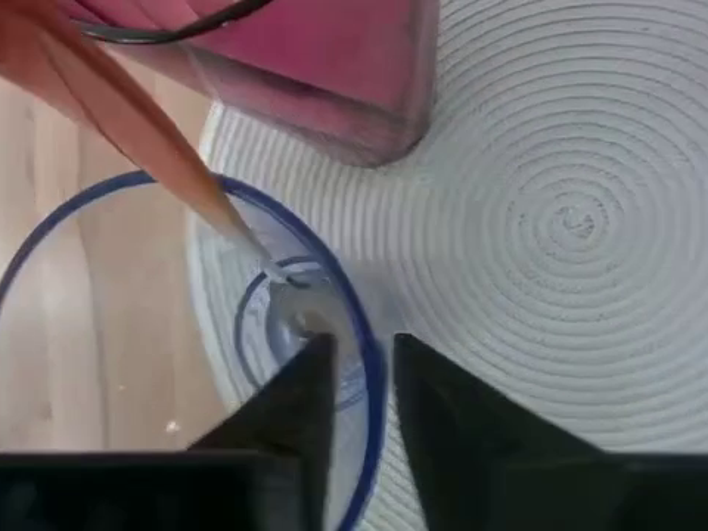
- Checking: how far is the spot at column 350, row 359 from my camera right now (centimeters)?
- 22.9 centimeters
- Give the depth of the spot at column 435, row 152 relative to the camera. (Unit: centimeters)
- 22.4 centimeters
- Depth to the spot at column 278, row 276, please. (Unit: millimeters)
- 236 millimeters
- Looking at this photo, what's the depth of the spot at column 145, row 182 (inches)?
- 10.3 inches
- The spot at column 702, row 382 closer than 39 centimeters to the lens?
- yes
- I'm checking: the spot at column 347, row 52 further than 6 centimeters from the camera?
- yes
